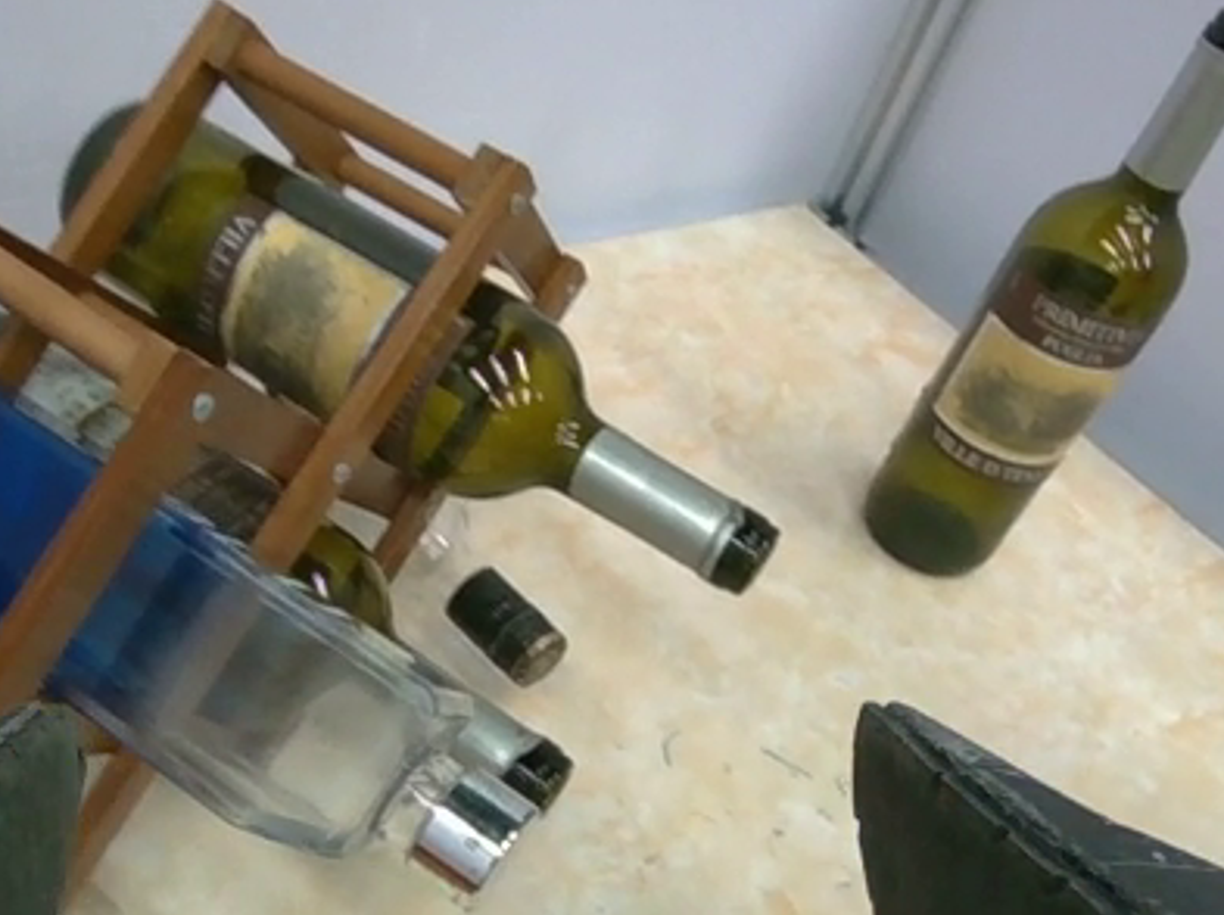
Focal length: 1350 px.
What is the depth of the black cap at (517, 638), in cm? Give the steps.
True size ≈ 5.2 cm
Endpoints: (462, 583), (550, 671)
Size in pixels = √((550 − 462)² + (671 − 583)²) = 124 px
Depth = focal length × true size ÷ size in pixels = 1350 × 5.2 ÷ 124 = 56.6 cm
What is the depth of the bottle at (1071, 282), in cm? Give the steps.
True size ≈ 7.4 cm
Endpoints: (1010, 246), (1154, 332)
Size in pixels = √((1154 − 1010)² + (332 − 246)²) = 168 px
Depth = focal length × true size ÷ size in pixels = 1350 × 7.4 ÷ 168 = 59.5 cm
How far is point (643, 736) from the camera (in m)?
0.59
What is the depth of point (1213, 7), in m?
0.79
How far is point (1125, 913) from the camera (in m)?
0.09
